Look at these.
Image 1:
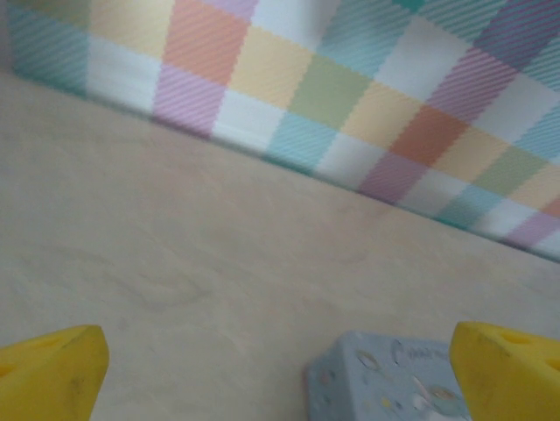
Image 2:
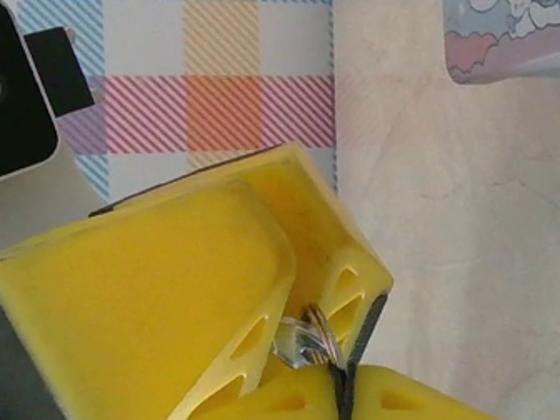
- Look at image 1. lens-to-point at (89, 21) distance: 39.9 centimeters
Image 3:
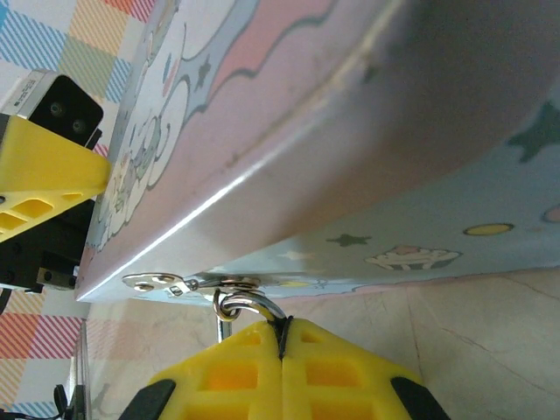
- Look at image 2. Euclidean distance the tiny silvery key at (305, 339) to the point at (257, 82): 68.8 centimeters
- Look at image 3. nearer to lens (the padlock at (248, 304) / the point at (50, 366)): the padlock at (248, 304)
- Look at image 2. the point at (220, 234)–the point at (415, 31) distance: 45.5 centimeters
